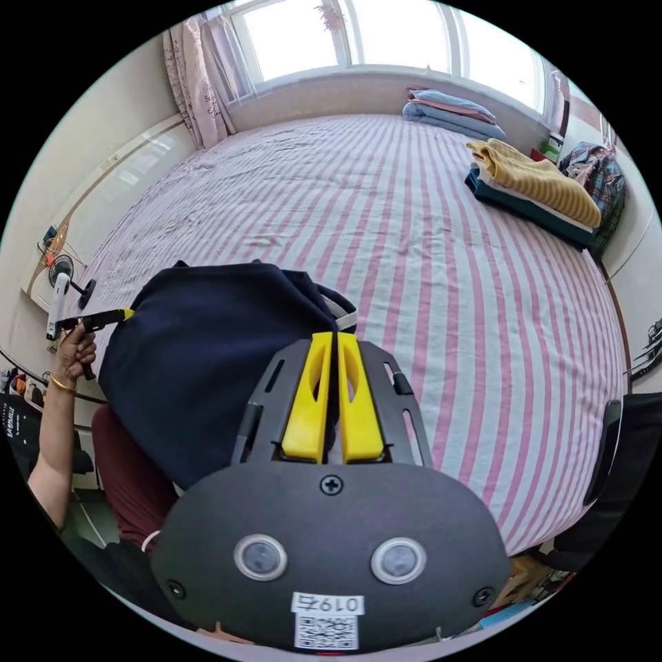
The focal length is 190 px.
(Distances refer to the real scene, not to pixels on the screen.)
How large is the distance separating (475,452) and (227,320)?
1.224 ft

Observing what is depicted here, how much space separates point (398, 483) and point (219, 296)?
337 mm

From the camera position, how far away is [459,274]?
0.827ft

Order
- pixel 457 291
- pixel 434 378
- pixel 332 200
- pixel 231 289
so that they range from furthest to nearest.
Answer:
pixel 332 200 → pixel 231 289 → pixel 457 291 → pixel 434 378

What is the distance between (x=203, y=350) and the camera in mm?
251

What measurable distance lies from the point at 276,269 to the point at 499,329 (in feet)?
1.065

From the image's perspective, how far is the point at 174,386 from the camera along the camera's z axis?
0.759 ft

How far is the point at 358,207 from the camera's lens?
34.9cm

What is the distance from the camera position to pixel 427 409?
7.56 inches

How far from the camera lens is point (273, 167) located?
0.520 meters

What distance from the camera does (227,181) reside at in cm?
56.4

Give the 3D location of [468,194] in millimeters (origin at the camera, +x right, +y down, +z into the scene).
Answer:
(345, -358, 340)

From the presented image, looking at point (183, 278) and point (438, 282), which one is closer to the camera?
point (438, 282)

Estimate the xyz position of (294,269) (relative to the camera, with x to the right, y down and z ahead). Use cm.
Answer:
(-6.4, -10.8, 30.0)

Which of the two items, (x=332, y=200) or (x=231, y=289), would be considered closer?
(x=231, y=289)

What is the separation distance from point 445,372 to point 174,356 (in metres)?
0.399

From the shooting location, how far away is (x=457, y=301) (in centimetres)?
23.6

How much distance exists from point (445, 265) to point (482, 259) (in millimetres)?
83

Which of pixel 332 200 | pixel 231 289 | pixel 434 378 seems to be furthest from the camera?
pixel 332 200

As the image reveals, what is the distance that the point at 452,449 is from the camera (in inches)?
6.59

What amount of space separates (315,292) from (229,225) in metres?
0.359

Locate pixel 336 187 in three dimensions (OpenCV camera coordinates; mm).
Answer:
(7, -363, 395)

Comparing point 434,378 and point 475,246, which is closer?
point 434,378
